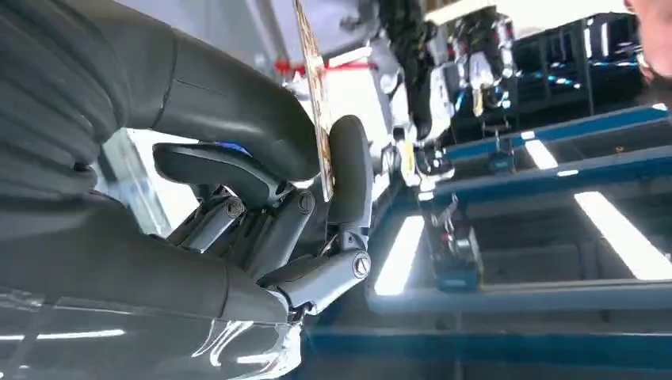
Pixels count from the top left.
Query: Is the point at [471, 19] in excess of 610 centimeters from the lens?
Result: no
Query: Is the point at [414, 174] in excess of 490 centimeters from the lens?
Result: no
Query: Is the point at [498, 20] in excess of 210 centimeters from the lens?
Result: yes
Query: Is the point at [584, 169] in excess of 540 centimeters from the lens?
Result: no
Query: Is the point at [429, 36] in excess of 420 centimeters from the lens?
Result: no
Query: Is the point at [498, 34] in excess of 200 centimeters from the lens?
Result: yes
